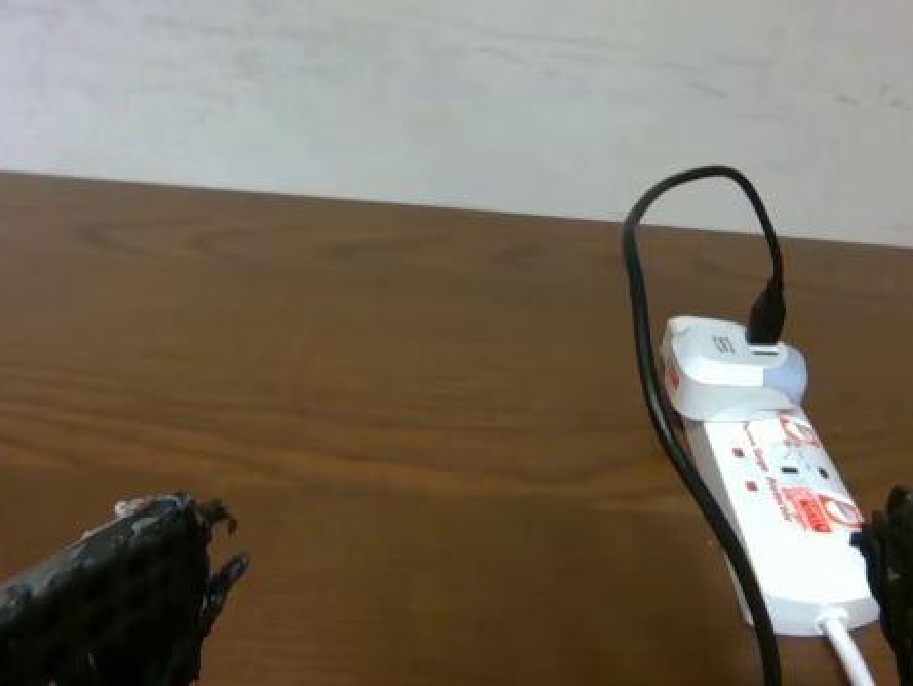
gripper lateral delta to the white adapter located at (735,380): Right 10.5 centimeters.
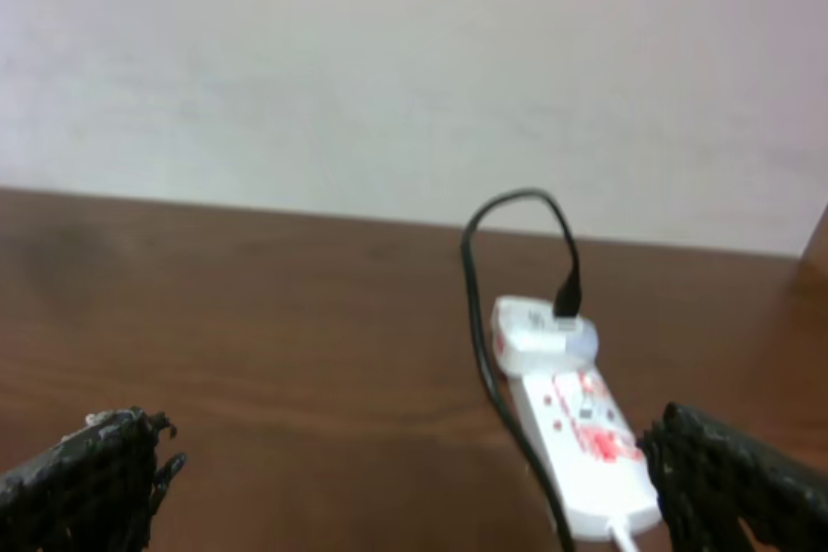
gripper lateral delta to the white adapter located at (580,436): Right 11.6 centimeters.
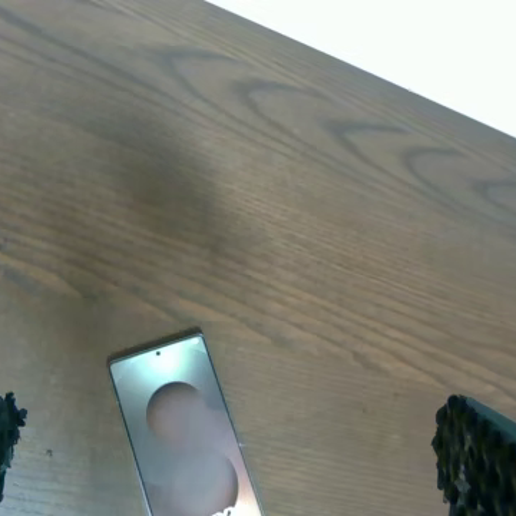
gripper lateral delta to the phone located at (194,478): Left 2.5 centimeters.
